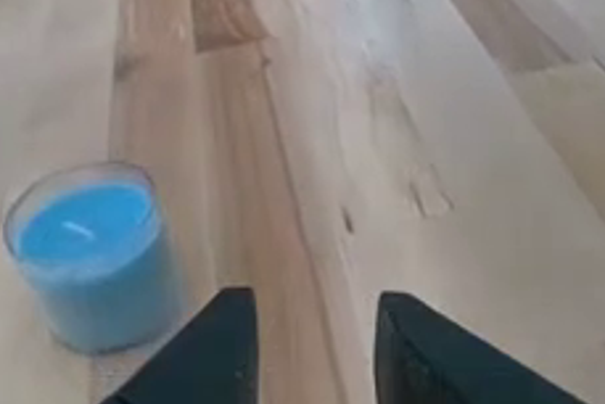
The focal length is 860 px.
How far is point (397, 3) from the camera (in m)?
0.447
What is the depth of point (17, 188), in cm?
37.9
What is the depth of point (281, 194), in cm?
33.7
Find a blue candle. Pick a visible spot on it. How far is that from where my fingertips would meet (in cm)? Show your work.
Where the fingertips would meet: at (318, 326), depth: about 10.9 cm
Blue candle: at (96, 257), depth: about 26.7 cm
Ahead = object depth - fingertip depth = 26.7 - 10.9 = 15.8 cm
Right of the fingertips: about -5.3 cm
Down from the fingertips: about 0.5 cm
Distance = sqrt(ahead^2 + right^2 + down^2) = sqrt(15.8^2 + (-5.3)^2 + 0.5^2) = 16.7 cm
